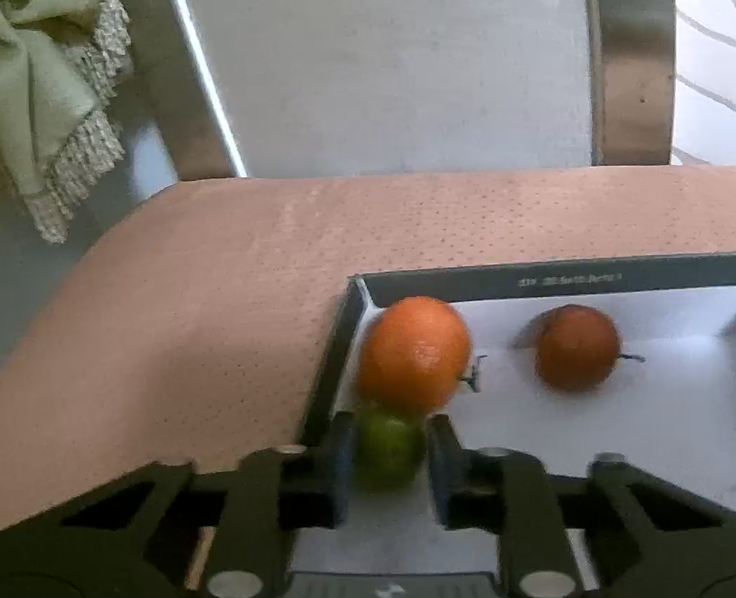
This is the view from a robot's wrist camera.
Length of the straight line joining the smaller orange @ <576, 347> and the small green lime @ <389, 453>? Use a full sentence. The straight-line distance between the smaller orange @ <576, 347> and the small green lime @ <389, 453> is 7cm.
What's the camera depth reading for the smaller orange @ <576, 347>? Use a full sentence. Seen from the camera, the smaller orange @ <576, 347> lies at a depth of 17cm.
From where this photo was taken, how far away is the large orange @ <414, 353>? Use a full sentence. The distance from the camera to the large orange @ <414, 353> is 17cm.
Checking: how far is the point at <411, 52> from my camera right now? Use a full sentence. Looking through the camera, the point at <411, 52> is about 33cm away.
